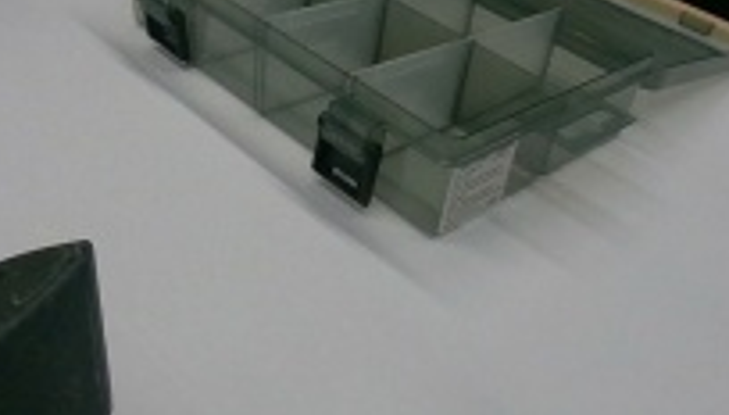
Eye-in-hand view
1. the depth at pixel [130, 148]?
A. 28.8 centimeters B. 12.5 centimeters C. 19.0 centimeters D. 43.8 centimeters
A. 28.8 centimeters
2. the depth at pixel [37, 216]?
A. 5.7 centimeters B. 12.0 centimeters C. 25.2 centimeters D. 53.2 centimeters
C. 25.2 centimeters
3. the depth at pixel [448, 144]?
A. 24.2 centimeters B. 46.3 centimeters
A. 24.2 centimeters
4. the depth at pixel [412, 162]?
A. 25.4 centimeters B. 36.1 centimeters
A. 25.4 centimeters
5. the depth at pixel [527, 187]?
A. 7.0 centimeters B. 29.9 centimeters C. 14.5 centimeters D. 3.4 centimeters
B. 29.9 centimeters
